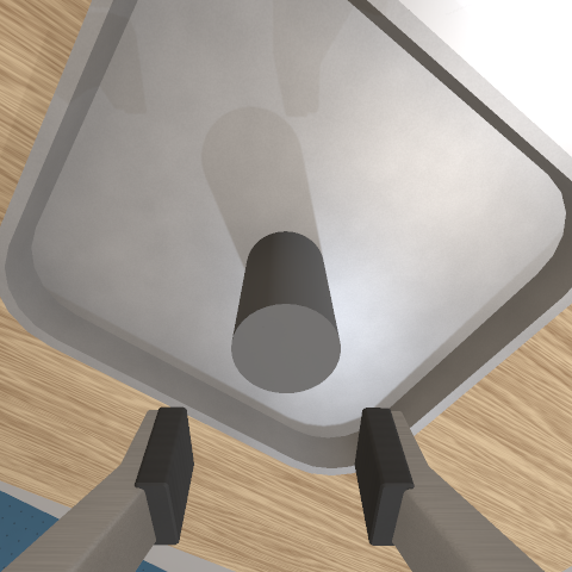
Question: Is the tray at (317,159) beyond where the jaws end up after a 0.3 m advance along their pointing direction? Answer yes or no.
Answer: no

Question: sideways + vertical offset from gripper axis to the tray at (317,159)
Answer: right by 0.018 m / up by 0.049 m

Question: gripper has to go right for the point at (2,297)? Answer yes or no.
Answer: no

Question: For the TCP to reach the cylinder at (285,316), what translation is needed in the TCP frame?
Answer: right by 0.003 m / up by 0.014 m / forward by 0.037 m

Question: What's the camera's distance to the point at (166,389)?
Answer: approximately 0.216 m

Question: Give the two-axis move, ignoring depth, that centers the gripper on the point at (47,19).
Answer: left by 0.086 m / up by 0.099 m

